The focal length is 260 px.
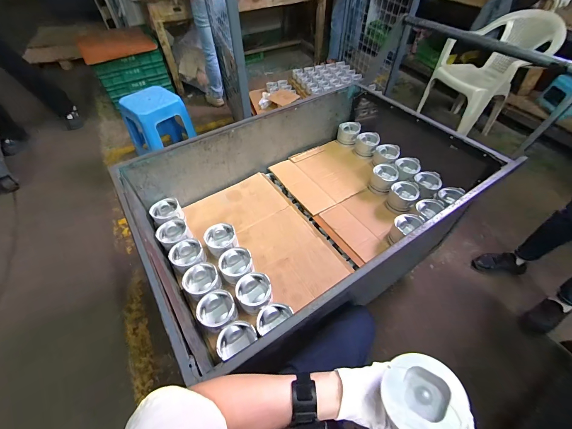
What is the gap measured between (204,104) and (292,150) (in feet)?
5.542

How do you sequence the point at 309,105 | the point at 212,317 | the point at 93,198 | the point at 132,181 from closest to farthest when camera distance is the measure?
the point at 212,317 < the point at 132,181 < the point at 309,105 < the point at 93,198

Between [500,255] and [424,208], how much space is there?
2.039 feet

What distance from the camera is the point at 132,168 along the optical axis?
2.864 ft

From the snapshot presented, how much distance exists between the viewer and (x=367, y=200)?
3.573ft

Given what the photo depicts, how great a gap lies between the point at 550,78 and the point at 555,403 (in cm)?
202.9

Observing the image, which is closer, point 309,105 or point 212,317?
point 212,317

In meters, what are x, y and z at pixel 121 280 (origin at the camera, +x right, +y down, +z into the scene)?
(-0.817, 0.326, 1.302)

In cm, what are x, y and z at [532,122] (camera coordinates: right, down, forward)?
(184.4, -68.8, 196.6)

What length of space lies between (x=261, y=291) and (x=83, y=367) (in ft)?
3.200

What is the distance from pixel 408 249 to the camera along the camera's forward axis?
128.2 cm

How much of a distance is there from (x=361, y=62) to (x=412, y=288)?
180.3 cm

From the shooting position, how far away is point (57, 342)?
1.103 metres

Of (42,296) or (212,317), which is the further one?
(42,296)

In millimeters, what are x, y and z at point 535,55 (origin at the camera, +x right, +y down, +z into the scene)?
(882, -562, 927)

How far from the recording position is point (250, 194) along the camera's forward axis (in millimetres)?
1124

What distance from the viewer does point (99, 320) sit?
1.220 metres

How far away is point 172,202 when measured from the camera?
1017mm

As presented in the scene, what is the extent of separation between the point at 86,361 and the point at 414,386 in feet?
4.529

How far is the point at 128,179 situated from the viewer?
2.896ft

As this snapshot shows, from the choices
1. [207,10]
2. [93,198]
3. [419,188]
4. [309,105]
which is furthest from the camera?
[93,198]

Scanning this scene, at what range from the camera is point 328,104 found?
1200 millimetres

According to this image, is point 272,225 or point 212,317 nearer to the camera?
point 212,317
